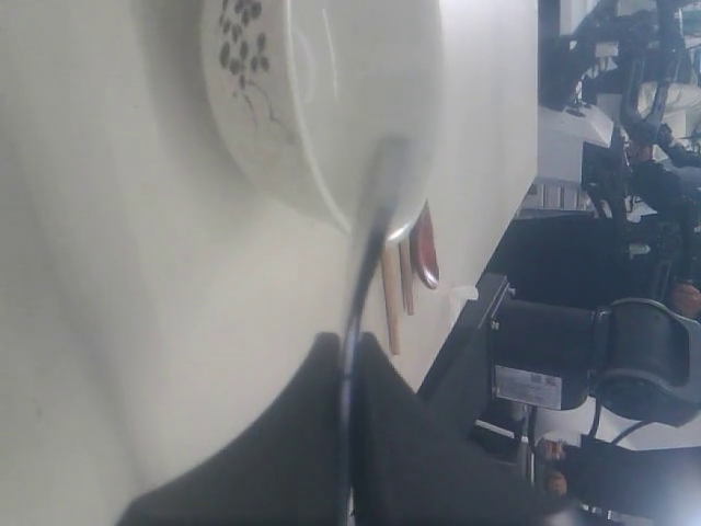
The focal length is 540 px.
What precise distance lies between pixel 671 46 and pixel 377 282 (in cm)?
151.7

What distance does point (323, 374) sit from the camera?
3.70 inches

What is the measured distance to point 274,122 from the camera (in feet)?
0.481

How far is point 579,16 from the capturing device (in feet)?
4.091

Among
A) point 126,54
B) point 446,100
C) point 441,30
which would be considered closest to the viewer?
point 126,54

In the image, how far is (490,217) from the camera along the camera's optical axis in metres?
0.585

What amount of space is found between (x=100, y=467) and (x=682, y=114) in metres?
1.910

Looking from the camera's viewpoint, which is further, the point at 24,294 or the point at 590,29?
the point at 590,29

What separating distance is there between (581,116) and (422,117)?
5.650 ft

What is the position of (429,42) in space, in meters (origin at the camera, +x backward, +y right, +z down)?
(-0.232, 0.035, -0.084)

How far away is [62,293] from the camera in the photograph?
14.8cm

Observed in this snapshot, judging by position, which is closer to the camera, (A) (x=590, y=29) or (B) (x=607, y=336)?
(B) (x=607, y=336)

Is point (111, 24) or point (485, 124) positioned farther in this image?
point (485, 124)

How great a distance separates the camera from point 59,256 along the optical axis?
14.6 cm

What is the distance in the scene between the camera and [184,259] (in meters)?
0.187

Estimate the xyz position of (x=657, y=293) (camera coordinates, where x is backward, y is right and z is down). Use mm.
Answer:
(-1630, 925, 162)

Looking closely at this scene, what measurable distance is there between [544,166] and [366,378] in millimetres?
1836

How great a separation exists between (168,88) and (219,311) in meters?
0.082

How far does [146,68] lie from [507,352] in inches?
16.79

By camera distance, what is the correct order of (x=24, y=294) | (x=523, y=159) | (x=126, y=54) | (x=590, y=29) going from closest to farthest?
1. (x=24, y=294)
2. (x=126, y=54)
3. (x=523, y=159)
4. (x=590, y=29)

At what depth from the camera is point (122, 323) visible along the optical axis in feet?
0.542

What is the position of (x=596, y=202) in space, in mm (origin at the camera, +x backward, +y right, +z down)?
(-1764, 805, -120)

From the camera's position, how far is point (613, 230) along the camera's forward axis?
1.727 metres
